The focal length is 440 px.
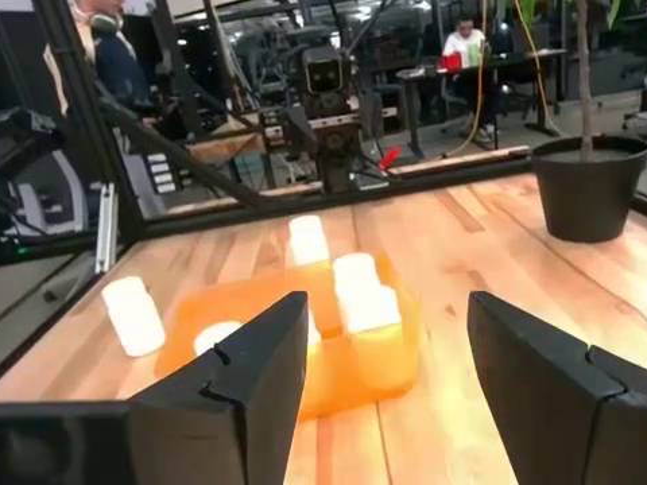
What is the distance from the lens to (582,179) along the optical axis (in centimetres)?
44.4

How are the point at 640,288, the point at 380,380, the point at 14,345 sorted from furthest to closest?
the point at 14,345 > the point at 640,288 > the point at 380,380

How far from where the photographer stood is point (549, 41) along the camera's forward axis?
11.297 feet

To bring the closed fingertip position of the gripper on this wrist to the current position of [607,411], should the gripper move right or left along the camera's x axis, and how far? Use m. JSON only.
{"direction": "right", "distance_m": 0.019}

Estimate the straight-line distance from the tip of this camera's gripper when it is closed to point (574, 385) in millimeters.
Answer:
51

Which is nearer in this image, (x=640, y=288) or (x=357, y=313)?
(x=357, y=313)

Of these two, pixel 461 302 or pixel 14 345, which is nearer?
pixel 461 302

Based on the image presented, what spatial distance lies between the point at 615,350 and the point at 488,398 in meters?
0.301

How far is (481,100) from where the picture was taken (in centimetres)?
345.3

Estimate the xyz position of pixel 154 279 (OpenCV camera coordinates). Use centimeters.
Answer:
(-23.2, 5.1, 62.2)

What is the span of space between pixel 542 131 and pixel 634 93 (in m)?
1.316

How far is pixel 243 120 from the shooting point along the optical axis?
181.0 cm

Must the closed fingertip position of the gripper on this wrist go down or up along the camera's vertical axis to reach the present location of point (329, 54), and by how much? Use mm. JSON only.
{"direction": "up", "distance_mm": 252}

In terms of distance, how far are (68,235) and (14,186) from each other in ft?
0.415

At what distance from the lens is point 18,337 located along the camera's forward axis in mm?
541

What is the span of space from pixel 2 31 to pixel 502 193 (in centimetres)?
354.5

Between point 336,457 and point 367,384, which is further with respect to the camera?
point 367,384

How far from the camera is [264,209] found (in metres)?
0.769

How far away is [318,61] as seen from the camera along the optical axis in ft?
1.784

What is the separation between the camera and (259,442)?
70 mm

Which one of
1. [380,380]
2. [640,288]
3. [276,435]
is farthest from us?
[640,288]

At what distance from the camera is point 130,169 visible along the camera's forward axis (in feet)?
2.551

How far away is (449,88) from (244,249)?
10.838 ft

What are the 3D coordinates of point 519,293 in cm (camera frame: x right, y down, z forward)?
(19.3, 5.0, 41.8)

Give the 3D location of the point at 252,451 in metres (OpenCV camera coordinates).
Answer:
(-0.011, 0.032, 0.068)

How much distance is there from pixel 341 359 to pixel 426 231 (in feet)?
1.122

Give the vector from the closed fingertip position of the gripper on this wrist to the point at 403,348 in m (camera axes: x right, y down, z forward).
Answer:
(0.037, 0.054, 0.192)
